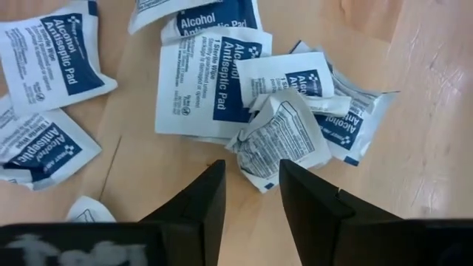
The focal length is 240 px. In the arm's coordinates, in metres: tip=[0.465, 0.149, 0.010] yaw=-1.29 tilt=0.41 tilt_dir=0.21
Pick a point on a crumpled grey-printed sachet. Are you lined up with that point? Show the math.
Crumpled grey-printed sachet: at (284, 140)
Spot straight below the gripper: (257, 172)
Offset right in the picture ≈ 0.012 m
Offset up in the picture ≈ 0.014 m
Picture right, in the arm's axes = (cos(yaw), sin(yaw)) = (cos(-1.29), sin(-1.29)) = (0.277, -0.961)
Picture up, in the arm's axes = (-sin(yaw), cos(yaw)) = (0.961, 0.277)
Move = offset right × picture right + offset up × picture up = 0.012 × (0.277, -0.961) + 0.014 × (0.961, 0.277) = (0.017, -0.008) m
New position = tip + move = (0.465, 0.149) + (0.017, -0.008) = (0.482, 0.141) m
Distance to move = √(0.017² + (-0.008)²) = 0.019 m
Lined up (within 0.02 m)? 0.019 < 0.02, so yes
